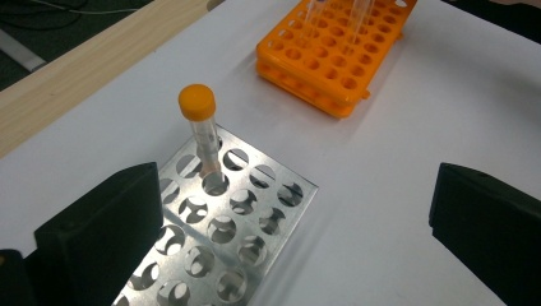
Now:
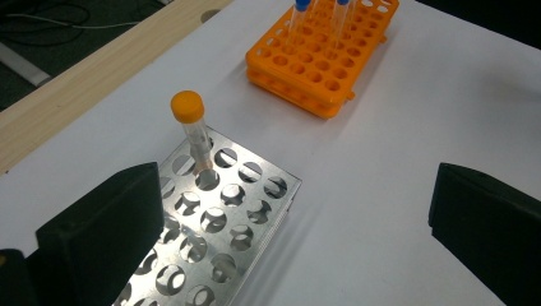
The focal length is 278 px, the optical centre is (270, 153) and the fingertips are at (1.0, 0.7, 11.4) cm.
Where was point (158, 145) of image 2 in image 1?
[158, 143]
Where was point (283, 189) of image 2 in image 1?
[298, 195]
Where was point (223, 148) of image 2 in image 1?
[233, 149]
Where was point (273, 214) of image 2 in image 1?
[287, 224]
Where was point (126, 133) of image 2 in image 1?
[125, 127]
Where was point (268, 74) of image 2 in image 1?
[280, 68]
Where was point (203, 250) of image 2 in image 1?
[209, 259]
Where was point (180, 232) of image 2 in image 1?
[184, 240]
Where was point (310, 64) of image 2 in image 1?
[325, 59]
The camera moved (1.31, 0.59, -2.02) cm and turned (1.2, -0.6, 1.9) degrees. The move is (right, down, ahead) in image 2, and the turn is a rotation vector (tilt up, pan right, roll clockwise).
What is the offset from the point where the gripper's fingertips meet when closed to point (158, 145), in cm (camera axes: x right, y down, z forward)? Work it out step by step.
In image 1: (158, 143)
Lens distortion: small
Without the rotation = (158, 143) rotated by (-1.2, 0.6, -1.9) degrees = (161, 153)
Shift in y = 153 - 145 = 8 px, too small to triangulate
Depth: about 30.7 cm
Right of the camera = (x - centre x) * depth / focal length = (158 - 270) * 30.7 / 278 = -12.4 cm
Down from the camera = (y - centre y) * depth / focal length = (145 - 153) * 30.7 / 278 = -0.9 cm
From the fingertips = (right, down, depth) - fingertips = (-12.4, -0.9, 30.7) - (1.0, 0.7, 11.4) = (-13.4, -1.6, 19.3) cm
If I closed now, would that point be between the fingertips? no
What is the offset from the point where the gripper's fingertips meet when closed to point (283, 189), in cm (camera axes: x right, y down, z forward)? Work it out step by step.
In image 1: (298, 195)
Lens distortion: small
Without the rotation = (298, 195) rotated by (-1.2, 0.6, -1.9) degrees = (303, 200)
Shift in x = 303 - 283 = 20 px
Pixels from centre = 303 - 270 = 33 px
Depth = (focal length * move right - pixels from centre * move ahead) / shift = (278 * 1.31 - 33 * (-2.02)) / 20 = (364.18 - (-66.66)) / 20 = 430.84 / 20 = 21.5 cm
Right of the camera = (x - centre x) * depth / focal length = (283 - 270) * 21.5 / 278 = 1.0 cm
Down from the camera = (y - centre y) * depth / focal length = (189 - 153) * 21.5 / 278 = 2.8 cm
From the fingertips = (right, down, depth) - fingertips = (1.0, 2.8, 21.5) - (1.0, 0.7, 11.4) = (0.0, 2.1, 10.1) cm
If I closed now, would that point be between the fingertips? no
